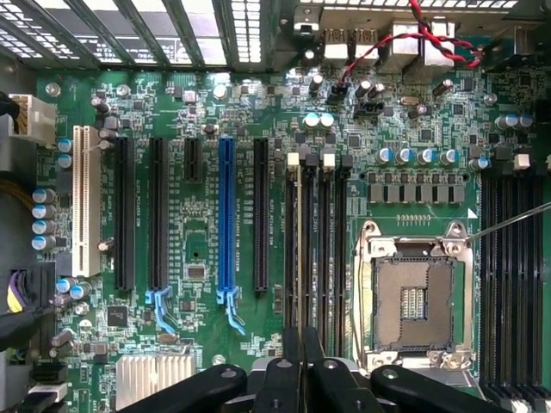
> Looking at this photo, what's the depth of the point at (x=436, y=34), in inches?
7.2 inches.
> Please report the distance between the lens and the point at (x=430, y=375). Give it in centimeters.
20.5 centimeters.
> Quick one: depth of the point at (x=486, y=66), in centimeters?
21.3 centimeters.
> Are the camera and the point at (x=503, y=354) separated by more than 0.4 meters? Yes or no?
No.
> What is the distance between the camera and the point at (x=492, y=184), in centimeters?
21.2 centimeters.
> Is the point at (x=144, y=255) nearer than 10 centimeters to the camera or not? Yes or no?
No.
